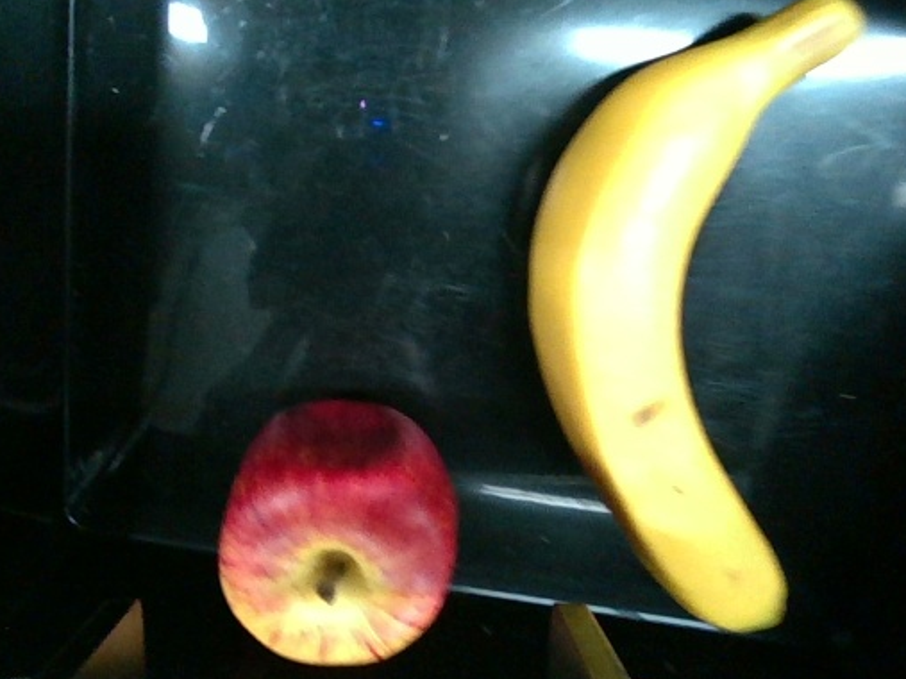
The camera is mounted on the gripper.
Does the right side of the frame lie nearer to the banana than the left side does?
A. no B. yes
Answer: B.
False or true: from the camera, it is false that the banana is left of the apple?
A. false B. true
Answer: B.
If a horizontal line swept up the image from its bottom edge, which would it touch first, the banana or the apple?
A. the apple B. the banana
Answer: A.
